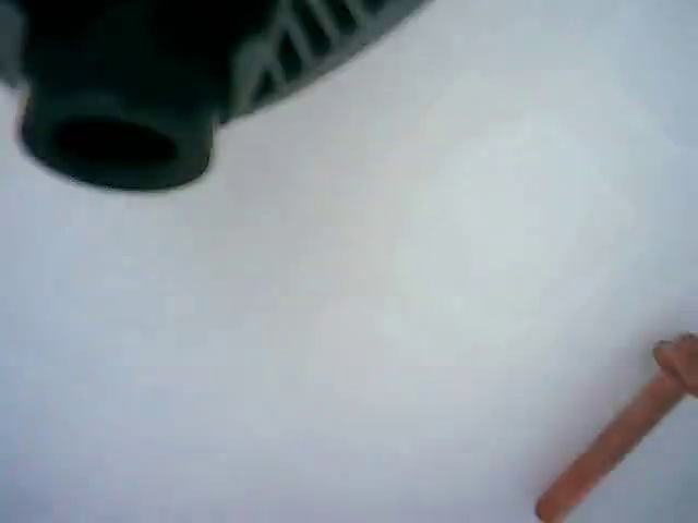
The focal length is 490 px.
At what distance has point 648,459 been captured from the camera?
0.233 m

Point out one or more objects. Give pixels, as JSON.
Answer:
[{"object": "loose copper bolt", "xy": [616, 441]}, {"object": "black sleeve", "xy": [110, 133]}]
